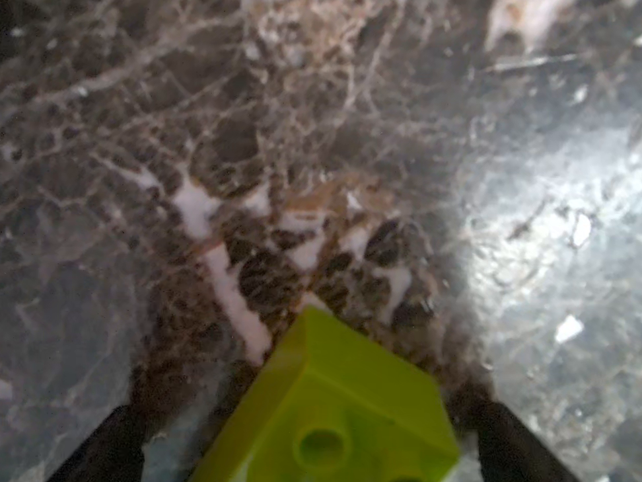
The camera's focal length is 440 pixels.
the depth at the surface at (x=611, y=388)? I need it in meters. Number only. 0.101
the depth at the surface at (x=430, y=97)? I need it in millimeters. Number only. 77
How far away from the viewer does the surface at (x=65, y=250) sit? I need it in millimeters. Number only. 87
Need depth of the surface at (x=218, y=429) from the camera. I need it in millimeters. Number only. 104
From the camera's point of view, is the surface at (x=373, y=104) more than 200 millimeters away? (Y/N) N.
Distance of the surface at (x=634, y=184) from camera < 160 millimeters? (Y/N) Y.
